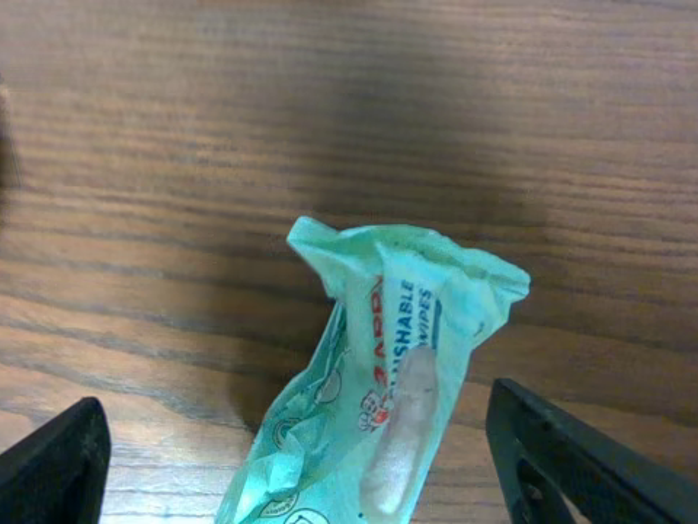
Measured left/right from the fingertips, the teal wipes packet sits 1.4 cm to the right.
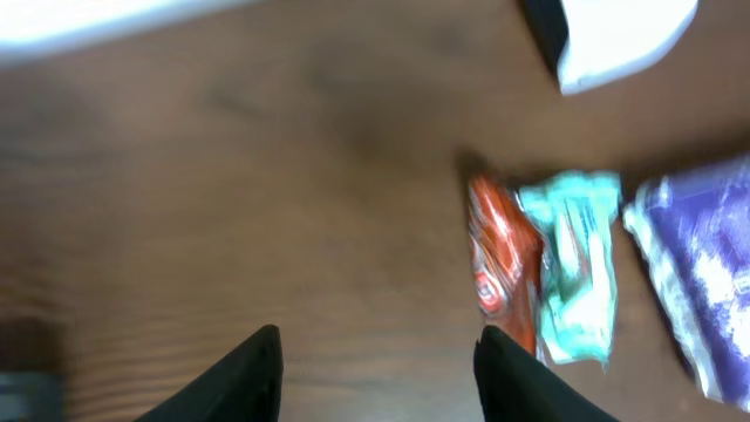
Measured left/right from the fingertips, the green packet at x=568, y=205 sits 12.1 cm to the right.
